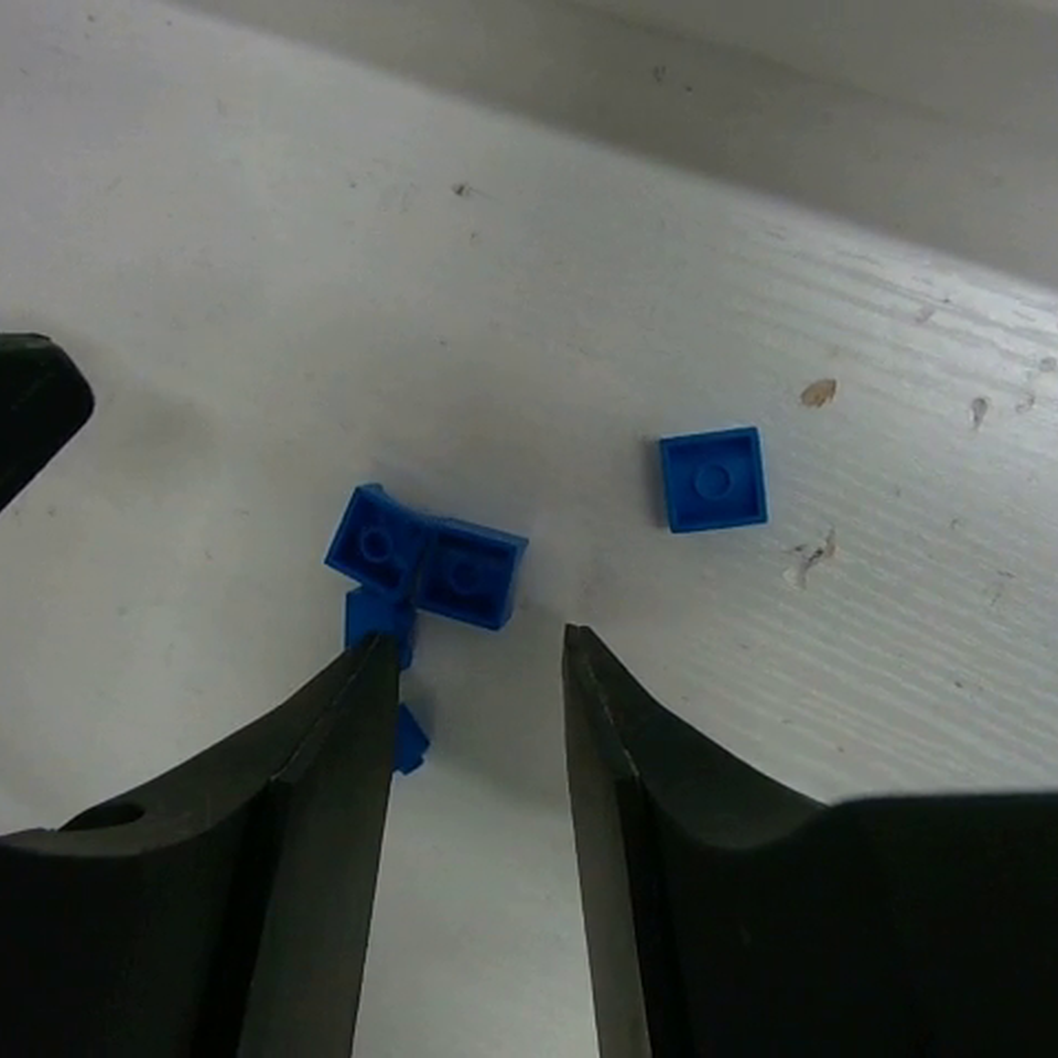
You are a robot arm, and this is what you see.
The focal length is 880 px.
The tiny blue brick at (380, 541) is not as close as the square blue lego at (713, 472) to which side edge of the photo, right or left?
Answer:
Right.
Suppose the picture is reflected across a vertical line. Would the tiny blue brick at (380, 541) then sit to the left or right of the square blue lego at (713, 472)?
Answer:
Right.
